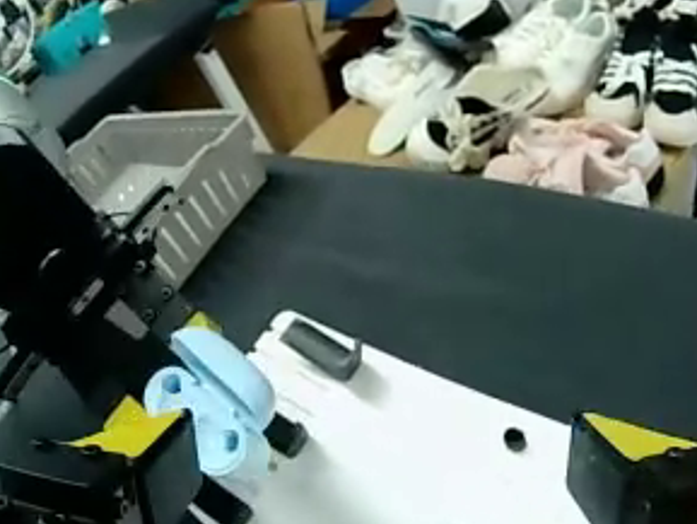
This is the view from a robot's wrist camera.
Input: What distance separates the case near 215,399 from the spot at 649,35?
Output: 34.3 inches
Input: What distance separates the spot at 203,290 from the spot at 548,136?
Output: 19.9 inches
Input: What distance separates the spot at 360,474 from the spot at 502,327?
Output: 5.0 inches
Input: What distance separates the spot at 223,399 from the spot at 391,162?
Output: 28.5 inches
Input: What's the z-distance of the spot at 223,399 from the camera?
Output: 6.9 inches
